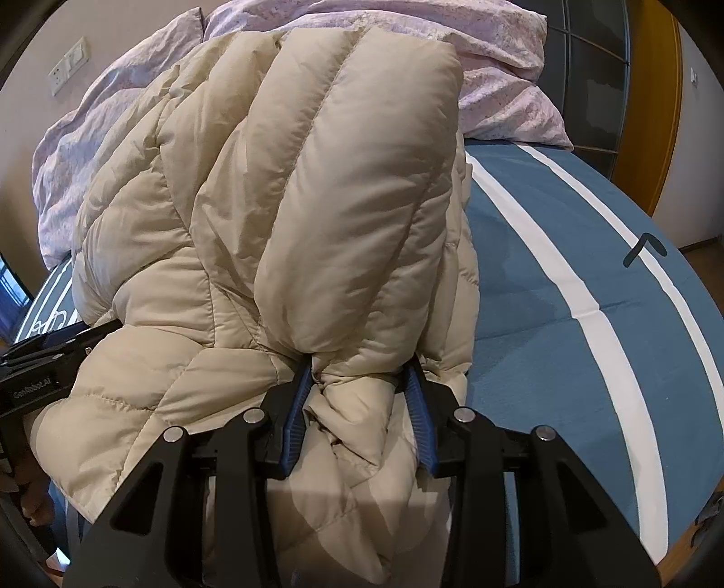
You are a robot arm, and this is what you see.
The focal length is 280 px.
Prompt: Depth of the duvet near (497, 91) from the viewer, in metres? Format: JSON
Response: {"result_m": 0.284}

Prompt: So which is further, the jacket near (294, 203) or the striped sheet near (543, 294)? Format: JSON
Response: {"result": "striped sheet"}

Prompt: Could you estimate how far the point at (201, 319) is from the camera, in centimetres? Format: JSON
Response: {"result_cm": 10.7}

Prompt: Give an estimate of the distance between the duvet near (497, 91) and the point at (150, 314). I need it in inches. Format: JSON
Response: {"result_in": 18.0}

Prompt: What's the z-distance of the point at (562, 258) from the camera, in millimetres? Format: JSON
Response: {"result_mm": 172}

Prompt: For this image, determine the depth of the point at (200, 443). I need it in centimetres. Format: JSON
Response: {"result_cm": 6.2}

